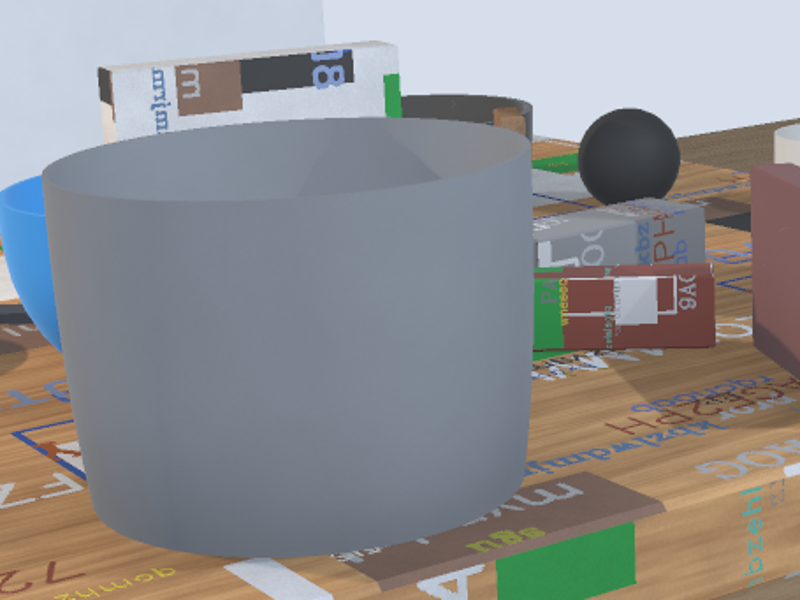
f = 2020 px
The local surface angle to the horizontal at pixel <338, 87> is 90 deg.
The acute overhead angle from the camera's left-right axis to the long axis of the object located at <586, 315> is 7 deg.
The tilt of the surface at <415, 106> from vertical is 4 deg.
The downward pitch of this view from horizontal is 13 deg.
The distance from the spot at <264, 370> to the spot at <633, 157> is 393 mm.
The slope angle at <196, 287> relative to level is 89 deg.
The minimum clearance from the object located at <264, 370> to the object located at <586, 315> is 67 mm.
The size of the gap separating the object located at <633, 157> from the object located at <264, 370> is 274 mm.
